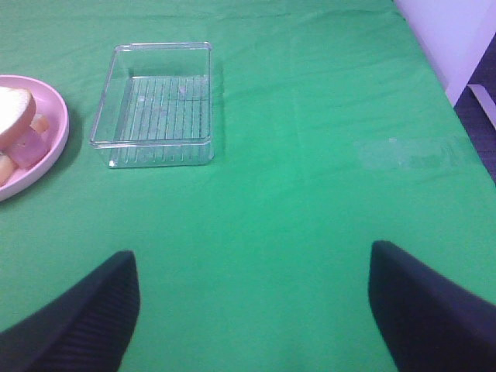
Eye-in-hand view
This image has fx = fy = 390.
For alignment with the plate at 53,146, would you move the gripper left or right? left
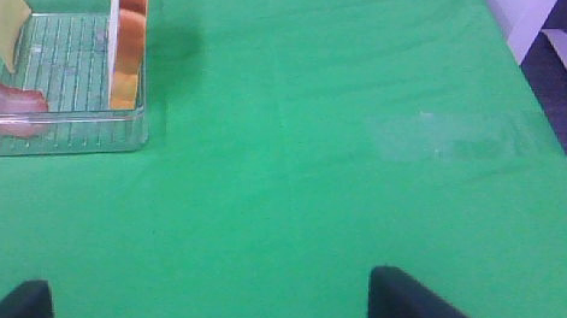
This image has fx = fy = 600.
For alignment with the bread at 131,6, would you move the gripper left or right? left
